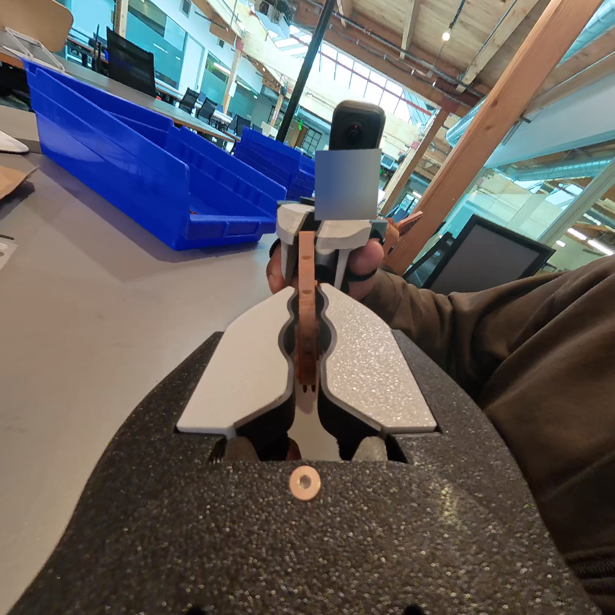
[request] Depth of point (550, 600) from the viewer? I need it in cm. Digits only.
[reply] 3.8
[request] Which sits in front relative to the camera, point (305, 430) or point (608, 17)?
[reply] point (305, 430)
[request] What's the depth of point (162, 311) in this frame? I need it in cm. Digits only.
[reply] 22.9
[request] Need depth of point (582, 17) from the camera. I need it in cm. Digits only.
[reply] 118.6
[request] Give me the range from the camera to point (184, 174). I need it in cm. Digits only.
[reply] 26.3
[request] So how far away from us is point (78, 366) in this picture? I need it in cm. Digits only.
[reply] 15.9
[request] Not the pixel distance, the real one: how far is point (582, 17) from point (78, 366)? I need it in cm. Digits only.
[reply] 221.3
